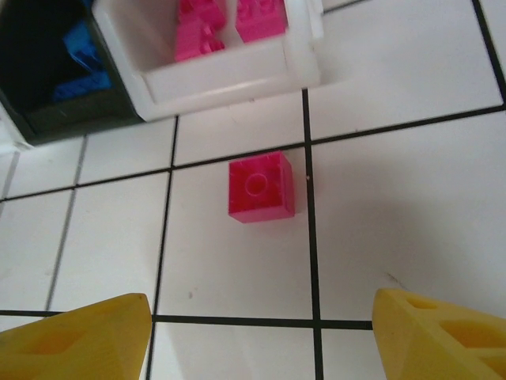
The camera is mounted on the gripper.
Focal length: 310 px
Q1. Would a 12 cm advance of the gripper leave its fingertips short of the spot where they're even with the black container @ x=37, y=63? Reply YES or NO.
A1. YES

Q2. Is the black container @ x=37, y=63 sitting left or right of the white container @ x=137, y=28 in the photo?
A2. left

Q3. Camera directions only: what left/right, up/down and forward/back move takes the translucent blue lego @ x=99, y=81 to the white container @ x=137, y=28? I need it in centimeters. Use signs: + is left and up and forward.
A3. (-5.1, +1.5, -5.3)

